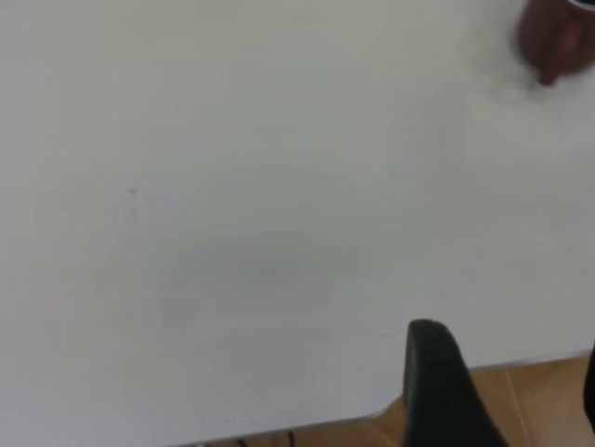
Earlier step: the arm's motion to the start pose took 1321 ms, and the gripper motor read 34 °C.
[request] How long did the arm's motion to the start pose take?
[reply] 1321 ms
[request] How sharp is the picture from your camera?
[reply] The picture is soft and somewhat blurry, with little fine detail.
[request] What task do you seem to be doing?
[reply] The task isn't clear from this one photo, which mostly shows a bare pale surface.
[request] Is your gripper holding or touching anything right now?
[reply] Nothing is visibly held, though only part of the gripper is in view.
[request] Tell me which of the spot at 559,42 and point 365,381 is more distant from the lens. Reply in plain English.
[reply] I think the spot at 559,42.
